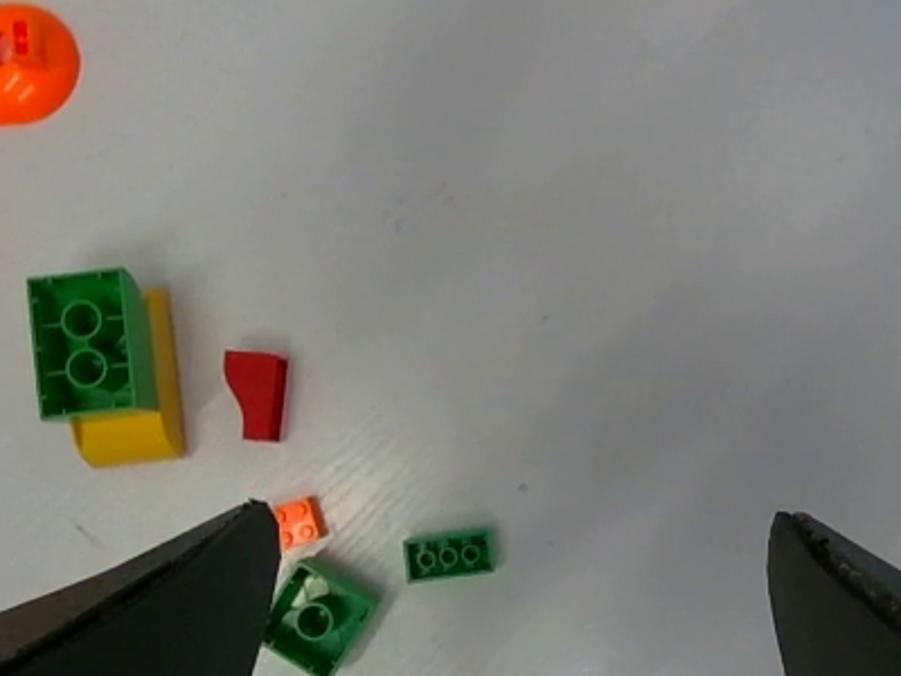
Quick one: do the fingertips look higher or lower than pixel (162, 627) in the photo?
Higher

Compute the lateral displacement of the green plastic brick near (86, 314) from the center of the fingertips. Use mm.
Left 154mm

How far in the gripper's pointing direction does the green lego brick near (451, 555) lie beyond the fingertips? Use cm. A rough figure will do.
About 9cm

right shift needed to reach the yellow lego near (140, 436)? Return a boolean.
False

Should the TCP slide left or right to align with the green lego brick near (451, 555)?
Left

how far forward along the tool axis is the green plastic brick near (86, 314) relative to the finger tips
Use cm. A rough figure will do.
About 13cm

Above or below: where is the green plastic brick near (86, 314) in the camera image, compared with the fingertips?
Above

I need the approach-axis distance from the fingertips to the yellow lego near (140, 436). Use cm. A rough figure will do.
About 11cm

